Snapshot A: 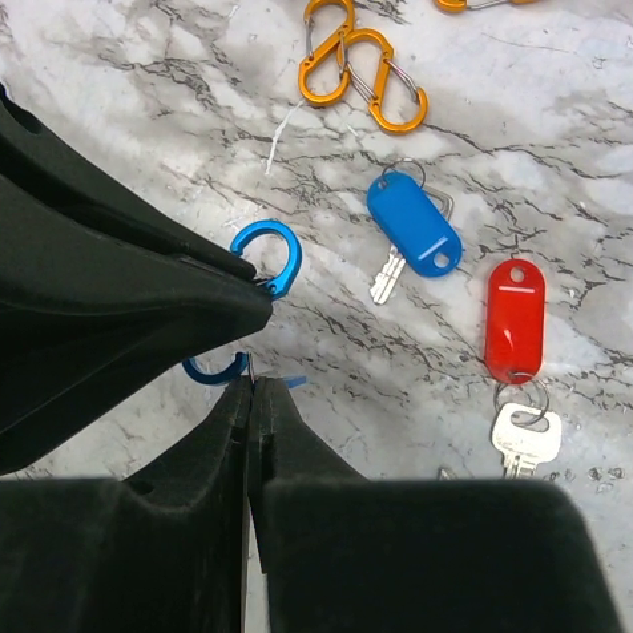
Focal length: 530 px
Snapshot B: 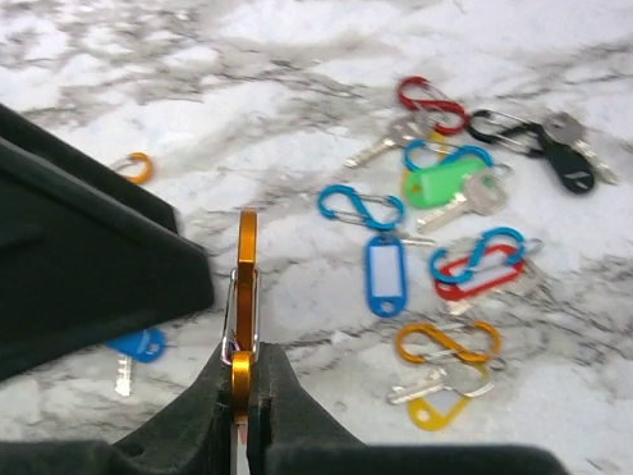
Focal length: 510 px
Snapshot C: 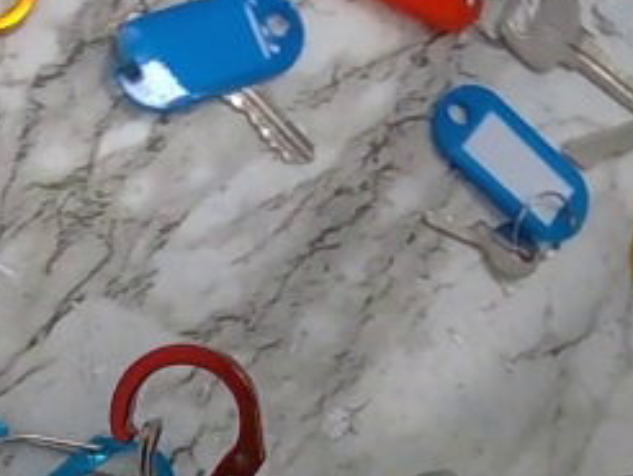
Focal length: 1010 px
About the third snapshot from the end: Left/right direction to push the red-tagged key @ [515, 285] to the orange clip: left.
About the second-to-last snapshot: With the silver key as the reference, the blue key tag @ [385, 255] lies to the left in the picture.
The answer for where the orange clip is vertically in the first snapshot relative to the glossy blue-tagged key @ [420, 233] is up.
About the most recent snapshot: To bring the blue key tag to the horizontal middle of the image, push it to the right.
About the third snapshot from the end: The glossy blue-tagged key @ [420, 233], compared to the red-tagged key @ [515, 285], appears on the left side in the image.
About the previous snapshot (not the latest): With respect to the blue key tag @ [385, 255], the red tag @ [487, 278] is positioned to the right in the frame.
